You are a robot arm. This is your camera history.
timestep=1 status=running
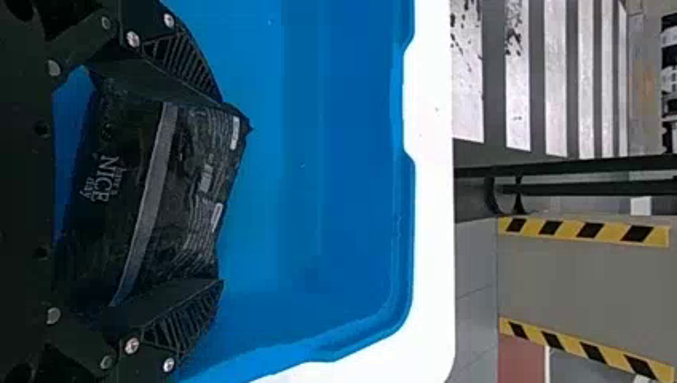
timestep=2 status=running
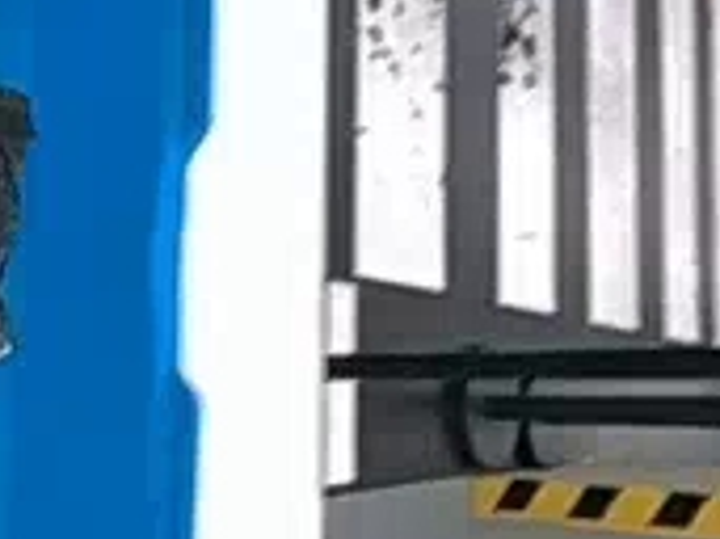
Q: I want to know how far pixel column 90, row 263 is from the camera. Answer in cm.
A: 30
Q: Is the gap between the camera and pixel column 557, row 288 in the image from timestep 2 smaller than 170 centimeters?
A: no
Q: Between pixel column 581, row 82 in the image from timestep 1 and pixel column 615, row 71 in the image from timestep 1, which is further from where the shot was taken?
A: pixel column 615, row 71 in the image from timestep 1
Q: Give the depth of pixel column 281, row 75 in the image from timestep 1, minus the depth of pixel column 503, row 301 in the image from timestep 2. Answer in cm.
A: -233
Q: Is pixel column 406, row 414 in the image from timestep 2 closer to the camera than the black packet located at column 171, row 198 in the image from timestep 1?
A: no
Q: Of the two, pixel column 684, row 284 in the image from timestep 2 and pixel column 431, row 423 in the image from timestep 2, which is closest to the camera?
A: pixel column 431, row 423 in the image from timestep 2
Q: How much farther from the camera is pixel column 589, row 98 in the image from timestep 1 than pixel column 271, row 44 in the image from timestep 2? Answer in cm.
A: 321
